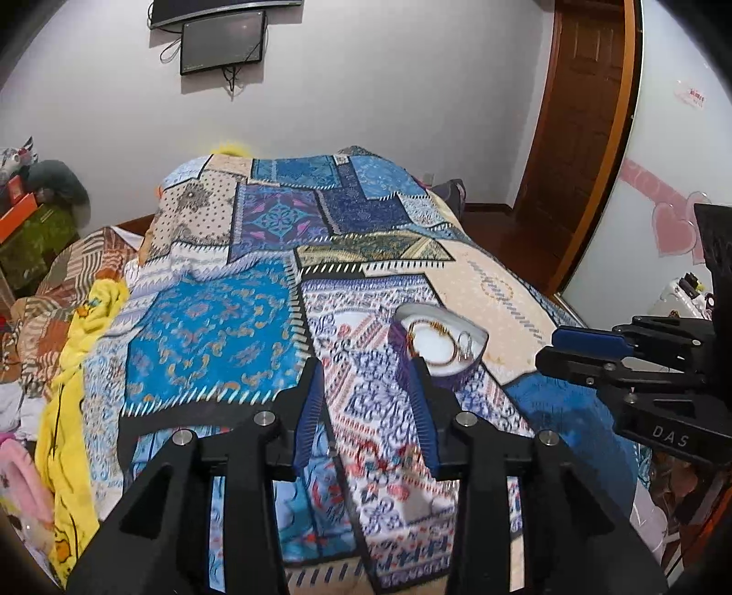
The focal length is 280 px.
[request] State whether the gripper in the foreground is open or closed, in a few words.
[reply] It is open.
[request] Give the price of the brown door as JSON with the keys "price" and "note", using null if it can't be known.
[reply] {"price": null, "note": "The price can't be told from a photo."}
[request] Depth estimate for the patchwork bedspread located at (206, 330), please.
[reply] 26.3 centimetres
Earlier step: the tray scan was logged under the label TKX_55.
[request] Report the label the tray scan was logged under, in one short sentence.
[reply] The tray scan was logged under the label TKX_55.
[request] How far off is the spot at pixel (205, 267) from whoever took this picture?
[reply] 42.6 centimetres
[request] Work out how far the spot at pixel (391, 214) is from the camera's viewpoint.
[reply] 65.8 centimetres
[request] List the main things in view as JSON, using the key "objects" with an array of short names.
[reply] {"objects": ["patchwork bedspread", "heart-shaped container", "bracelets", "wall-mounted screen", "wooden door", "yellow cloth", "pink heart decorations", "black gripper arms with blue pads"]}
